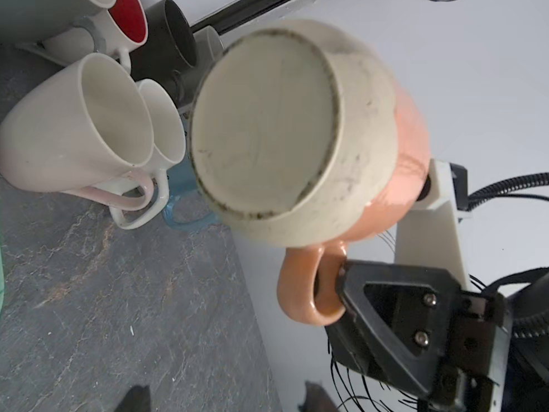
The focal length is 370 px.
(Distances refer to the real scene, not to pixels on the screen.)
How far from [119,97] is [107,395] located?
23.7 cm

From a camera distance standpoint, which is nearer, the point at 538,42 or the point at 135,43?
the point at 135,43

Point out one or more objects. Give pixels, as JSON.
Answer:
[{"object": "mug", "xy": [266, 129]}]

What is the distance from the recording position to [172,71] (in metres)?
0.430

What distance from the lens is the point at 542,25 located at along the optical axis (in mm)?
618

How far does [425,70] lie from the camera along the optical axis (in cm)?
65.8

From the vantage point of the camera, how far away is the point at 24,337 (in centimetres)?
25.1

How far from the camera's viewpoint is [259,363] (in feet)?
2.161

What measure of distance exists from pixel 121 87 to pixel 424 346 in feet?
0.883

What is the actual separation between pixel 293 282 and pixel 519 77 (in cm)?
62.2

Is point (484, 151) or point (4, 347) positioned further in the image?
point (484, 151)

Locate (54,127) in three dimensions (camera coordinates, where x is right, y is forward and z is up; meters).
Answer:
(-0.148, 0.232, 0.050)

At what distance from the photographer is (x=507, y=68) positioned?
0.633 metres

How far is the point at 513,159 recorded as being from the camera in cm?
64.3

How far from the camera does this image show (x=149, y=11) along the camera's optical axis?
0.405 m

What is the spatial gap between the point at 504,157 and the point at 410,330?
53.1 cm

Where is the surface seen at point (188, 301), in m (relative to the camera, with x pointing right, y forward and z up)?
(-0.114, 0.480, -0.115)
